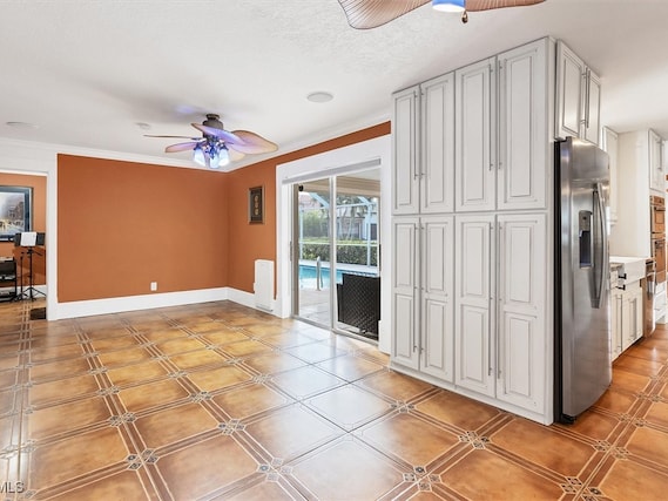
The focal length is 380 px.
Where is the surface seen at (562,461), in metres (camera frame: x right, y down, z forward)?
(1.24, 1.15, 2.14)

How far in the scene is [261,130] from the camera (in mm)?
4661

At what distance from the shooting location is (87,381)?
123 inches

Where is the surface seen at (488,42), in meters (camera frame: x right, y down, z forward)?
(1.03, -1.38, 2.60)

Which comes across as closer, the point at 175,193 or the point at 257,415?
the point at 257,415

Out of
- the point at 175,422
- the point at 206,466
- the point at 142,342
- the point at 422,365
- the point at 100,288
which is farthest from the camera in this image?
the point at 100,288

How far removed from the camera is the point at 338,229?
494 cm

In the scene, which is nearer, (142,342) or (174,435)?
(174,435)

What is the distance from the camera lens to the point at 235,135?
342 cm

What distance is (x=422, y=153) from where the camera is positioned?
327cm

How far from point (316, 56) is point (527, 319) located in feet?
7.72

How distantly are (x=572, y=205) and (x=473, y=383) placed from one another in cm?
143

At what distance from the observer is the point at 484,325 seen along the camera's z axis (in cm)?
287

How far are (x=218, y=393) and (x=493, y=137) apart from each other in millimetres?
2807

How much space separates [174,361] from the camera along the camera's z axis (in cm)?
367

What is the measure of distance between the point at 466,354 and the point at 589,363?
2.62 ft

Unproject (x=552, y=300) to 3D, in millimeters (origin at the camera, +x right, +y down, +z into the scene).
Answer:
(1416, 328, 2559)

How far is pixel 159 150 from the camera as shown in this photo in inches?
225

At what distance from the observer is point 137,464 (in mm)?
2038

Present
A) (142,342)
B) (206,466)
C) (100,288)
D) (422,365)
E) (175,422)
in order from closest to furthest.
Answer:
1. (206,466)
2. (175,422)
3. (422,365)
4. (142,342)
5. (100,288)

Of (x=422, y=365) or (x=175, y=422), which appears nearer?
(x=175, y=422)

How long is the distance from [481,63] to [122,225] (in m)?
5.45

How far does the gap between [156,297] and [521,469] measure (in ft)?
18.9
